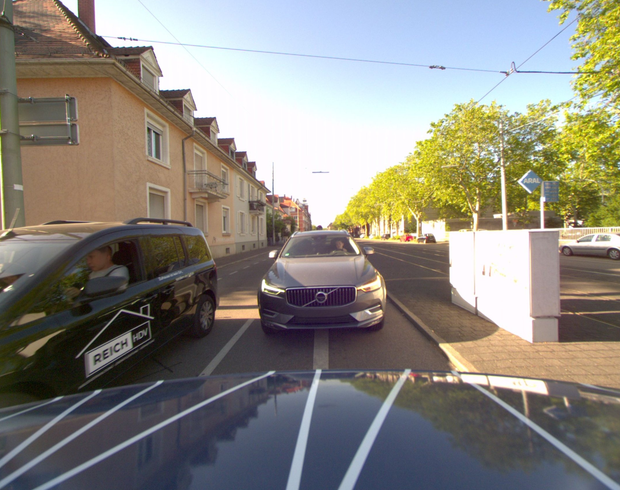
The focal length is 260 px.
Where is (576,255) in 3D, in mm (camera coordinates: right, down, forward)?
(16904, 690, 16104)

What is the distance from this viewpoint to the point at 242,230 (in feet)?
81.8

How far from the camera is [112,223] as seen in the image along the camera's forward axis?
31.1ft

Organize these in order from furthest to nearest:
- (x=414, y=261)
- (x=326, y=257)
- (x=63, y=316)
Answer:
(x=414, y=261) > (x=326, y=257) > (x=63, y=316)

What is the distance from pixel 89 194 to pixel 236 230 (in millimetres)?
13168

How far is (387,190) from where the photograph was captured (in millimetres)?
42699

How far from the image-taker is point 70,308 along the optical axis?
214 cm

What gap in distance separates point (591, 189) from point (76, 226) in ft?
191

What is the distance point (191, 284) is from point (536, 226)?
54.7 metres

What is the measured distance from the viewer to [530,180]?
74.5 feet

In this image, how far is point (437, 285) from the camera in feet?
23.6

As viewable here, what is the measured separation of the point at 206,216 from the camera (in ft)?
55.5

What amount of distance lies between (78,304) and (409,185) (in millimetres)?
41873

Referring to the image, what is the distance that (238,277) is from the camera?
11.5m

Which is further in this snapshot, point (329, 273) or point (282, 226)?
point (282, 226)

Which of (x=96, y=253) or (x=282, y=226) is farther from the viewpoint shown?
(x=282, y=226)

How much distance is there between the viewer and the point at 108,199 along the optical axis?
9444 millimetres

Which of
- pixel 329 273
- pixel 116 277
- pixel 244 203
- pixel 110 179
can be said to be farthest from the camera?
pixel 244 203

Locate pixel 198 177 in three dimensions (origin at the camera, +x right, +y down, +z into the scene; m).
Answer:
(-6.81, -4.12, 16.29)

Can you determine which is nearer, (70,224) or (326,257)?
(326,257)

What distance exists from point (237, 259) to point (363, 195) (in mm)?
62573

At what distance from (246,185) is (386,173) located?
32276 millimetres

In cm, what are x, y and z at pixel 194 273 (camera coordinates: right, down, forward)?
(-183, 45, 431)
